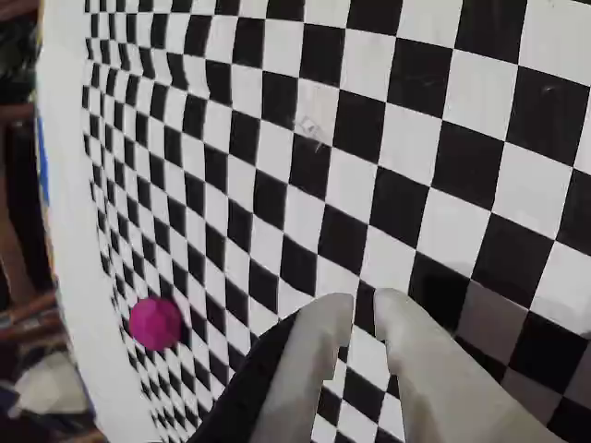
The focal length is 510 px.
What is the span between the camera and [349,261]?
0.569 ft

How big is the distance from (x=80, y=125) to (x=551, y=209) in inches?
14.67

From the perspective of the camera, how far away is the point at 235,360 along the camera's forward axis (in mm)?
253

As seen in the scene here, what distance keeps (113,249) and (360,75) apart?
0.28 meters

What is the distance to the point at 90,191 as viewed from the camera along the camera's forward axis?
38.2 cm

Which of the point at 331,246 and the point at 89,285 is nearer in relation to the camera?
the point at 331,246

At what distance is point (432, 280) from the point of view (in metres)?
0.15

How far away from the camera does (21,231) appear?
0.71 meters

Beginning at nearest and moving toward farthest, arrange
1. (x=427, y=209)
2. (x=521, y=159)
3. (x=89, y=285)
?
1. (x=521, y=159)
2. (x=427, y=209)
3. (x=89, y=285)

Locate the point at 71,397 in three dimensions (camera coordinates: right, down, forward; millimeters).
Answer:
(-708, 489, 1119)

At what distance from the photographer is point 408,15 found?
13.4cm

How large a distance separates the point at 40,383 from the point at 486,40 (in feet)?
4.46

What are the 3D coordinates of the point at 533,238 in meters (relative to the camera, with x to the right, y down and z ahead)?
(0.052, 0.005, 0.122)

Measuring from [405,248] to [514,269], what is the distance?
0.04 metres

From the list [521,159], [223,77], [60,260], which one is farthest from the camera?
[60,260]

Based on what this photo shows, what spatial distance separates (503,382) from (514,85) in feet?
0.28

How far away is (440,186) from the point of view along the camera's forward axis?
0.460ft

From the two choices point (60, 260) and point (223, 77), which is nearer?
point (223, 77)

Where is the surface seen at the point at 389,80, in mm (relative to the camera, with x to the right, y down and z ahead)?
(17, -40, 144)

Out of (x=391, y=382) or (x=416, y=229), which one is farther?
(x=391, y=382)

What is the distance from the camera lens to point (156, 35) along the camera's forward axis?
0.778ft

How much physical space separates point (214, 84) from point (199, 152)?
0.118 ft

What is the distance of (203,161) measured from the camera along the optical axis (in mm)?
229
